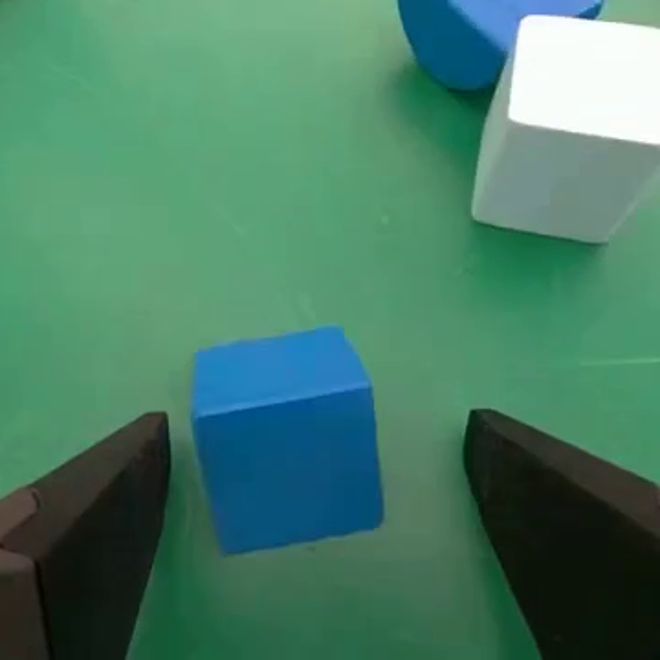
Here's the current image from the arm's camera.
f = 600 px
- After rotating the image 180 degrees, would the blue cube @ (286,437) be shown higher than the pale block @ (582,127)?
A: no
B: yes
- B: yes
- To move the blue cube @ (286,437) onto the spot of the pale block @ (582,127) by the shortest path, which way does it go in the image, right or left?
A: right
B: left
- A: right
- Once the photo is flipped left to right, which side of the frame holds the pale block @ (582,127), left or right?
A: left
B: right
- A: left
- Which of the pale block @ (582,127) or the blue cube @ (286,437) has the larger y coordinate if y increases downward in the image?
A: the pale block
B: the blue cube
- B: the blue cube
